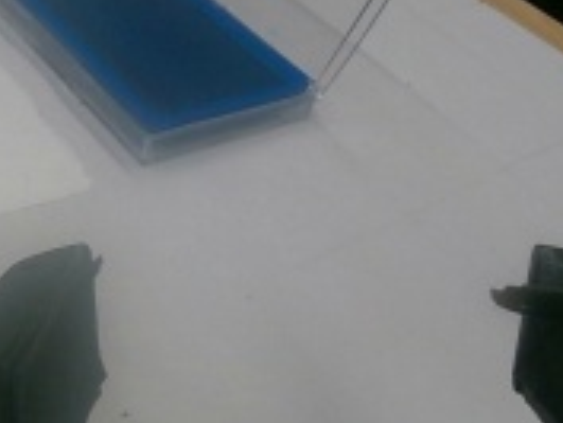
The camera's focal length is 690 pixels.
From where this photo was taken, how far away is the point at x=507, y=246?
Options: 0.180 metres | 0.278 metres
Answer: 0.278 metres
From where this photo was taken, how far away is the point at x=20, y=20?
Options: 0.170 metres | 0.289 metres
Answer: 0.289 metres
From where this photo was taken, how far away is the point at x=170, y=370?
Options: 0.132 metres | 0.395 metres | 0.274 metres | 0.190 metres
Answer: 0.190 metres
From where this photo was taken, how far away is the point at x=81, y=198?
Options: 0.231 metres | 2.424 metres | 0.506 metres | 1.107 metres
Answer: 0.231 metres
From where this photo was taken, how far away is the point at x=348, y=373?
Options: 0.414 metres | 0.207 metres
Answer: 0.207 metres
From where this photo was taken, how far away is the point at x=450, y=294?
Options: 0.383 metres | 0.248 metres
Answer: 0.248 metres
